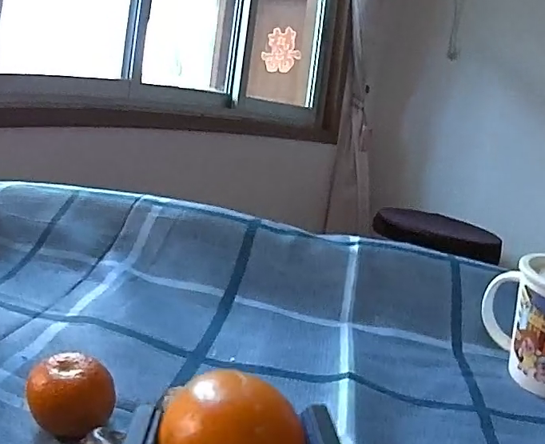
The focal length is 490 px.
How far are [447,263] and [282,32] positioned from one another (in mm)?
2045

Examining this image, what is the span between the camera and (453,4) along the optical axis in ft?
7.775

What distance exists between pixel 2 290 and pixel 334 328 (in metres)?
0.289

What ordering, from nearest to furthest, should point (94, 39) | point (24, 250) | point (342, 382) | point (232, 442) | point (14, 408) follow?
point (232, 442)
point (14, 408)
point (342, 382)
point (24, 250)
point (94, 39)

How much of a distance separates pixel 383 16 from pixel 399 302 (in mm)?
2569

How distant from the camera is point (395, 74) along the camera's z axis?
8.633 feet

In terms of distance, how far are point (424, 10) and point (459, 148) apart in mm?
799

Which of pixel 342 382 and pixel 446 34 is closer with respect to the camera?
pixel 342 382

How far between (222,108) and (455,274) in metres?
1.657

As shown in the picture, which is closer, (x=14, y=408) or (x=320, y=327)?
(x=14, y=408)

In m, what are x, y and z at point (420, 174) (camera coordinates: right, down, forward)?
(0.814, -0.278, 2.605)

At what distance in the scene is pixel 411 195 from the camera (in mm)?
2648

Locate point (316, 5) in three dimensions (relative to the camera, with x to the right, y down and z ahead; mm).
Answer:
(245, -1127, 2359)

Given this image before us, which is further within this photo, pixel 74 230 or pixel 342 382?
pixel 74 230

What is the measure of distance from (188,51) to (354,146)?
1.065 meters

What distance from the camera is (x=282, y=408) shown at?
0.331ft

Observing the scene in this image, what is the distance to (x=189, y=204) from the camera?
0.513 metres

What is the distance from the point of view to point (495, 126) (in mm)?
2319

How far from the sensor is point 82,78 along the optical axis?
4.686 feet

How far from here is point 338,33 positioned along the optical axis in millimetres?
2418

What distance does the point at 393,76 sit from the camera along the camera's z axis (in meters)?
2.646

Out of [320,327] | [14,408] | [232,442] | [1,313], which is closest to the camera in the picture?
[232,442]

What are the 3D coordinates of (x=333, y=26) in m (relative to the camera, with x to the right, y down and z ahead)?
(0.329, -1.020, 2.398)
